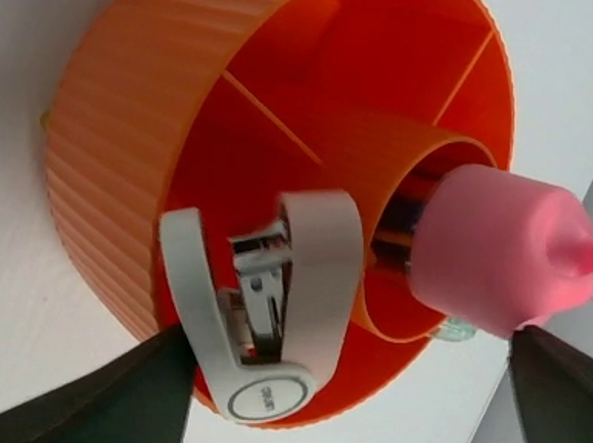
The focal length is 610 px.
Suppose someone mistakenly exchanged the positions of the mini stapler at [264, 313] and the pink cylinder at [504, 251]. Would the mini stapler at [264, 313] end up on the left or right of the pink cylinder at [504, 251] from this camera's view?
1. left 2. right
2

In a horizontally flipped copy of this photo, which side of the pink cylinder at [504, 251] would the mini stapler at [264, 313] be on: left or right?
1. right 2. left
1

